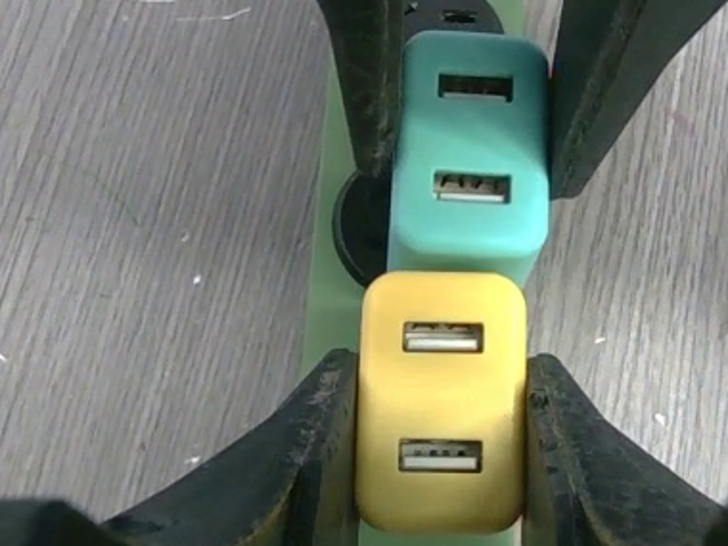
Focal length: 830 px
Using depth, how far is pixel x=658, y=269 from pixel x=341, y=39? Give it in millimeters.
126
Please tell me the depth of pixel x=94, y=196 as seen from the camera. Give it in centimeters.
22
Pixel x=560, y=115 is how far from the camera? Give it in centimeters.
13
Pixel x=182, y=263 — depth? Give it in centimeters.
22
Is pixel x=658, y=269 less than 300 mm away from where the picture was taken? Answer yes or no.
Yes.
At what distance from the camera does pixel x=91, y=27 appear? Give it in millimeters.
239
